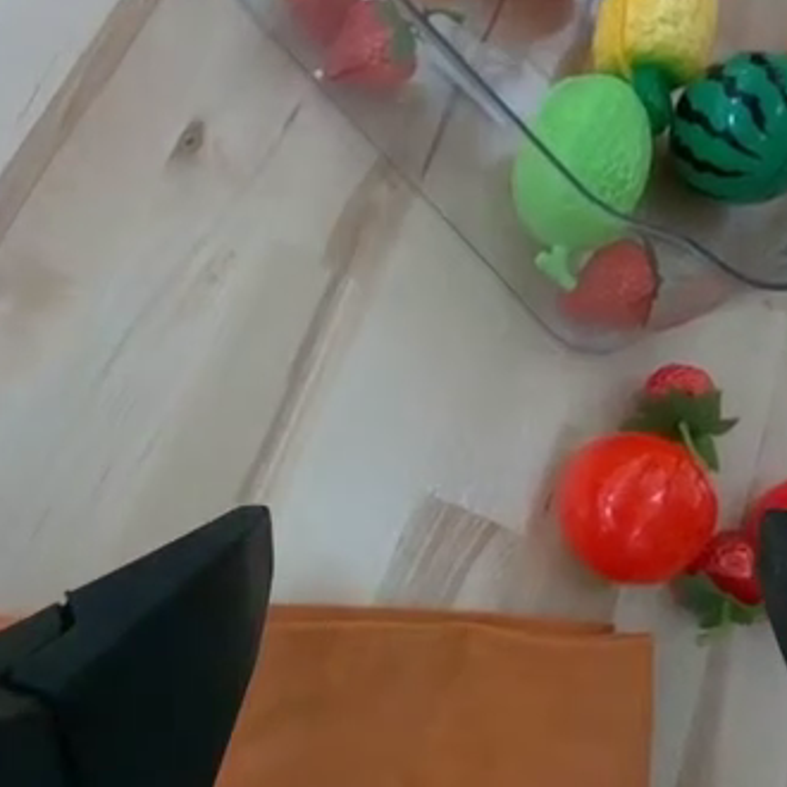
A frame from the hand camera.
[request] Quick one: is the bright green toy fruit seen at (592, 120) leftward of the tool tip? Answer yes or no.
[reply] No
[request] Work out how far the bright green toy fruit seen at (592, 120) is from the camera's viewpoint. Answer in a sentence.
[reply] From the viewpoint of this photo, the bright green toy fruit seen at (592, 120) is 0.282 meters away.
[request] How much does the wrist need to advance for the fingertips to be even with the small strawberry seen at (609, 301)? Answer in a sentence.
[reply] Moving straight along its axis, the tool tip reaches the level of the small strawberry seen at (609, 301) after 0.195 meters.
[request] Sideways move to line up with the small strawberry seen at (609, 301), please. Answer in a sentence.
[reply] The TCP must translate sideways to align with the small strawberry seen at (609, 301), by 0.051 meters to the right.
[request] The bright green toy fruit seen at (592, 120): how far above or below the gripper axis, as the wrist camera sees it? Answer in a sentence.
[reply] In the wrist view, the vertical jog that puts the tool tip in line with the bright green toy fruit seen at (592, 120) is 0.057 meters up.
